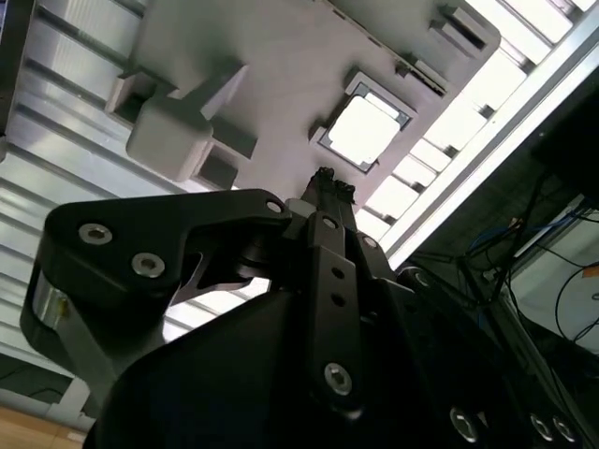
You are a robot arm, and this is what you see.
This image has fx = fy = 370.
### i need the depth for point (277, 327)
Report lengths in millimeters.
About 78 millimeters.

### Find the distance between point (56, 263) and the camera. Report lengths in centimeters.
About 7 centimeters.

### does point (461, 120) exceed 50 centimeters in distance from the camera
No.

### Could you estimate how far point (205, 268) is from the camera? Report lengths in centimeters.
About 11 centimeters.

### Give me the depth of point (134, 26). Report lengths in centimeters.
About 26 centimeters.

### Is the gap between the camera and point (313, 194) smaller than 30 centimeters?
Yes.

